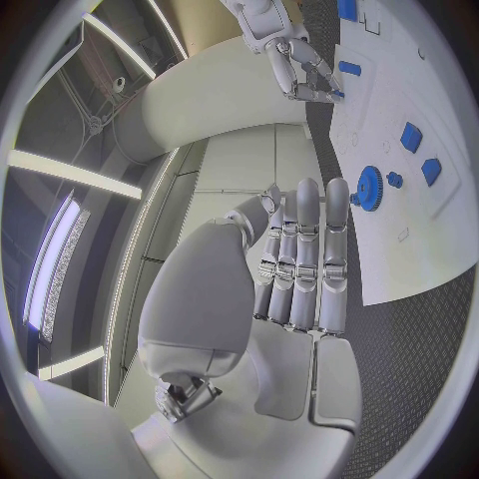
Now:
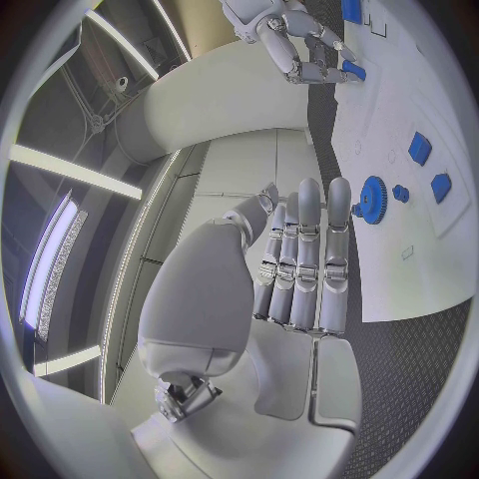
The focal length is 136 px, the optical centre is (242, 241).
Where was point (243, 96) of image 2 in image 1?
[241, 92]
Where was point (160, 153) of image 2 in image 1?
[158, 152]
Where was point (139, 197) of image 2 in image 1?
[139, 196]
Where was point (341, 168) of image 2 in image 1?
[339, 160]
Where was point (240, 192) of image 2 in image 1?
[240, 187]
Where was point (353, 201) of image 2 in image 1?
[351, 191]
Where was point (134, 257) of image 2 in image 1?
[135, 257]
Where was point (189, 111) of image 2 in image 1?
[187, 109]
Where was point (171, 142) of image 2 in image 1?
[169, 140]
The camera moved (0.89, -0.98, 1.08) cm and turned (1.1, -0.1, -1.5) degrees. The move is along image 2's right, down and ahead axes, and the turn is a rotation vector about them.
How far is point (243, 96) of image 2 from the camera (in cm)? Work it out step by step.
Match in image 1: (241, 92)
Lens distortion: small
With the camera's turn undone = (241, 92) rotated by (-1.1, 0.1, 1.5) degrees = (245, 98)
Parallax in x = 245 - 243 = 2 px, too small to triangulate
Estimated depth ~ 84.5 cm
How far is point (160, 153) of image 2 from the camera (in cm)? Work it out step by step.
Match in image 1: (158, 152)
Lens distortion: too large to triangulate
Estimated depth ~ 138.0 cm
